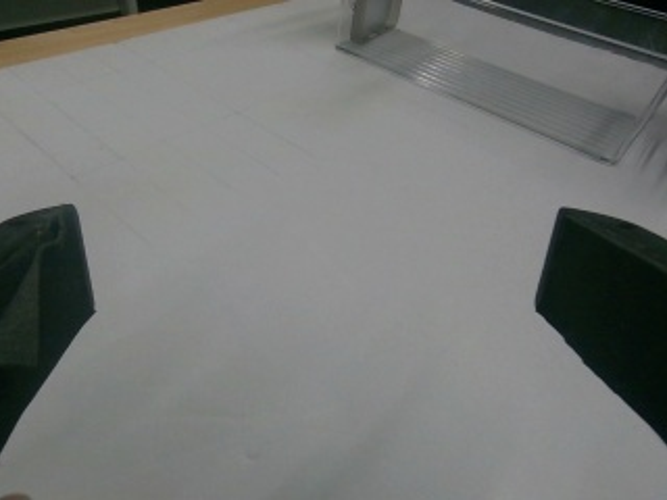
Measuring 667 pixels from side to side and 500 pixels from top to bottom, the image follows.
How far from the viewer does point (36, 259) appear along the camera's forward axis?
0.219ft

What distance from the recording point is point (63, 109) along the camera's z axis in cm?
28.3

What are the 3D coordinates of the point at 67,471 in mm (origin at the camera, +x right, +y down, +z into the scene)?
(-85, 71, 135)

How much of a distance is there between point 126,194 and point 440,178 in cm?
18.9

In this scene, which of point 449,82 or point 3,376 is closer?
point 3,376

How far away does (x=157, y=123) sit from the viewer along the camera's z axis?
11.28 inches

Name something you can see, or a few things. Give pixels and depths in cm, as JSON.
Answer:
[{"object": "tray", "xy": [528, 63], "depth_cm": 41.6}]

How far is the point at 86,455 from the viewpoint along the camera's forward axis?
5.52 inches

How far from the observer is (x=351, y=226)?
24.5 centimetres

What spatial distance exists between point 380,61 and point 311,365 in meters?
0.316

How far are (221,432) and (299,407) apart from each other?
2.9cm

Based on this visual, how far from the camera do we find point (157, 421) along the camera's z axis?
152mm

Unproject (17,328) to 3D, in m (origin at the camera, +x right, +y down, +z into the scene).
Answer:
(-0.046, 0.011, 0.061)

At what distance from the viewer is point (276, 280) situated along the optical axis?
8.21 inches

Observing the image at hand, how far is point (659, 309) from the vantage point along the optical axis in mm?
75

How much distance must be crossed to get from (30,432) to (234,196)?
0.481 feet

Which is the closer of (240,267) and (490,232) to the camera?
(240,267)

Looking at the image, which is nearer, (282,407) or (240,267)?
(282,407)
